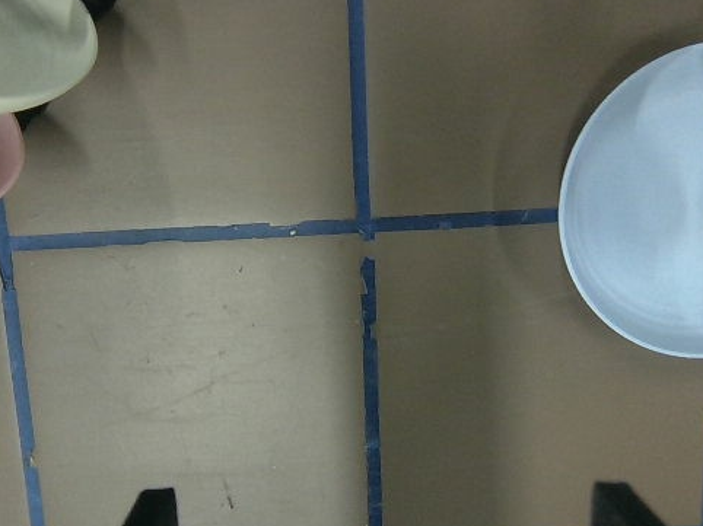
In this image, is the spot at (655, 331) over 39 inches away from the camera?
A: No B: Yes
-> A: No
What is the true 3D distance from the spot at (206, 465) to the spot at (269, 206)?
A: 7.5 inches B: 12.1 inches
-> A: 7.5 inches
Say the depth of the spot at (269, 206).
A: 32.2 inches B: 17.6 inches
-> B: 17.6 inches
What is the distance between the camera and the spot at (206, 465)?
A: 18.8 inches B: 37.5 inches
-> A: 18.8 inches
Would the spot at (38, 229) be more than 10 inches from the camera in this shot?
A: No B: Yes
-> B: Yes
